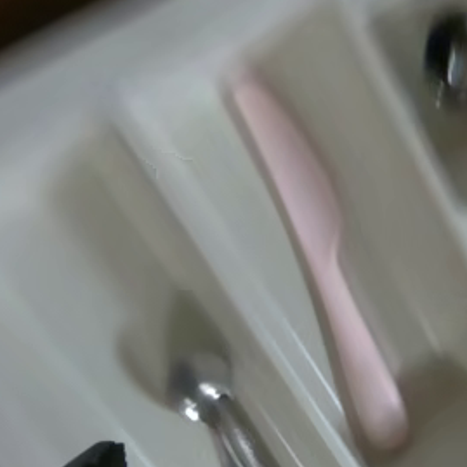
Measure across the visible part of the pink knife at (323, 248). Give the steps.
Actual size ≈ 17.0 cm
Edge pixels: (259, 82), (398, 443)
Size in the image = sqrt((398 - 259)^2 + (443 - 82)^2) = 387 px
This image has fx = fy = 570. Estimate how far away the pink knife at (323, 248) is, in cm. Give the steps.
Depth = focal length * actual size / size in the image = 570 * 17.0 / 387 = 25.0 cm
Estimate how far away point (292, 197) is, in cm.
23.0
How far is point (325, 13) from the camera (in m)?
0.186
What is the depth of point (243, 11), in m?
0.176
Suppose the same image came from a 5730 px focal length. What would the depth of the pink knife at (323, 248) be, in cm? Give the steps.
Depth = focal length * actual size / size in the image = 5730 * 17.0 / 387 = 251.7 cm
